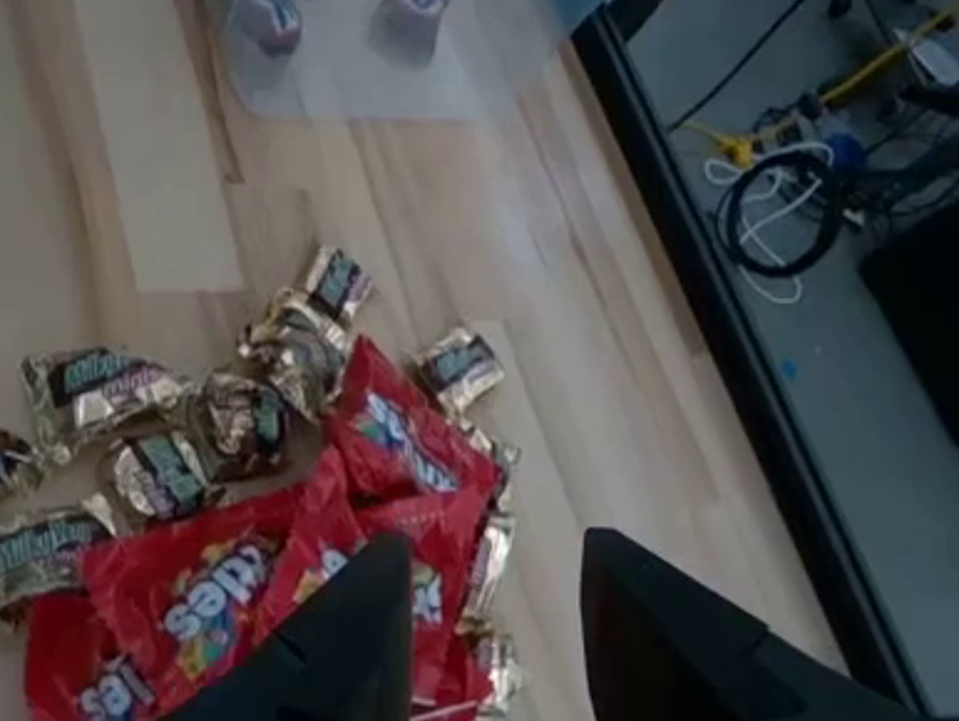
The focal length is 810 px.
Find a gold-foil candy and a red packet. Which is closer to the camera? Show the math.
Gold-foil candy: at (93, 389), depth ≈ 25.5 cm
Red packet: at (88, 694), depth ≈ 22.0 cm
Compare the depths: 22.0 < 25.5
Closer to the camera: red packet
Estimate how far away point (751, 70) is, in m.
2.488
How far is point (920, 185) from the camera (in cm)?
238.2
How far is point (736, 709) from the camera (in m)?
0.062
